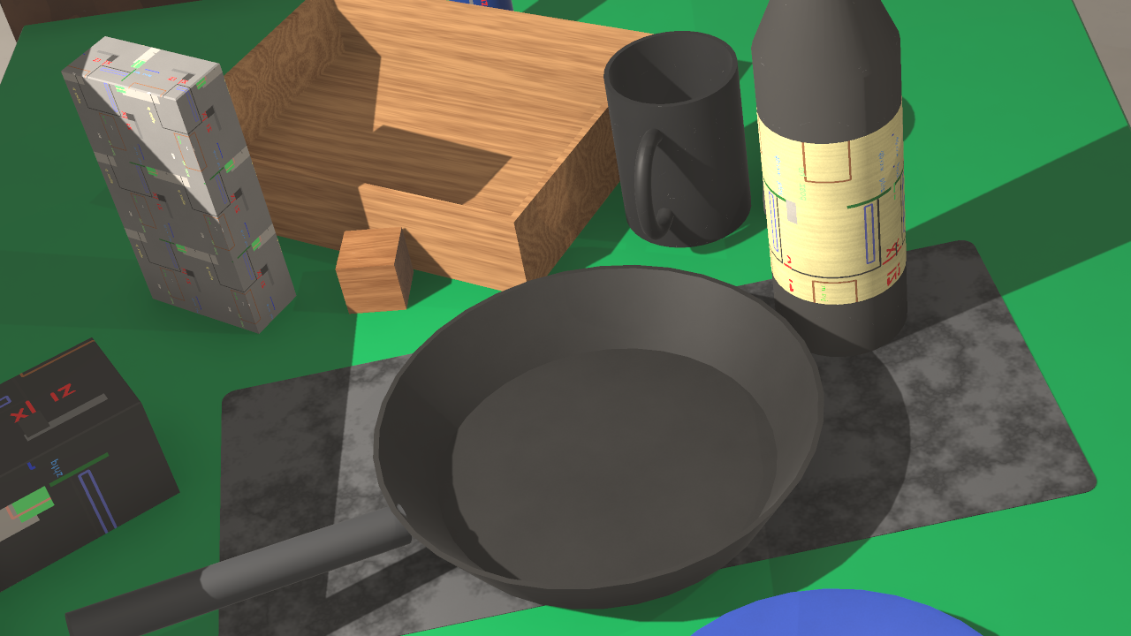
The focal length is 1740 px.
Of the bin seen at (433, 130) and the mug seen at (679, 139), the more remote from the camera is the bin.
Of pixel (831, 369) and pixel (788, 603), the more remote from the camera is pixel (831, 369).
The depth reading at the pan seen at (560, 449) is 96 cm.
